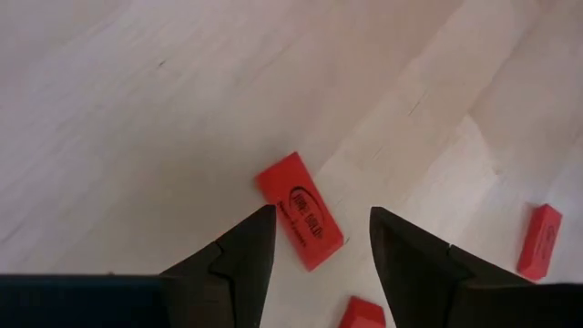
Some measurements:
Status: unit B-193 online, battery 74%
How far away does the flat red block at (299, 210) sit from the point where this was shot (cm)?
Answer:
11.9 centimeters
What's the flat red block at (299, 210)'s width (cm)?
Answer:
1.9 centimeters
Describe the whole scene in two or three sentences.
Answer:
Three red blocks lie on a pale, wood-like surface, and at least two of them have dark markings that look like printing. Two dark gripper fingers reach in from the bottom edge, on either side of the space just below the middle block. The image is somewhat blurry.
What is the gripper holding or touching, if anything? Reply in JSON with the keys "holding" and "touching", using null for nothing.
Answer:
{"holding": null, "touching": null}
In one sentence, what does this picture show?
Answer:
An open dark gripper is seen over a pale surface with a few small red blocks on it.
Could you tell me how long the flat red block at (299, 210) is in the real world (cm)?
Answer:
4.7 centimeters
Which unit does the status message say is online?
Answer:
B-193
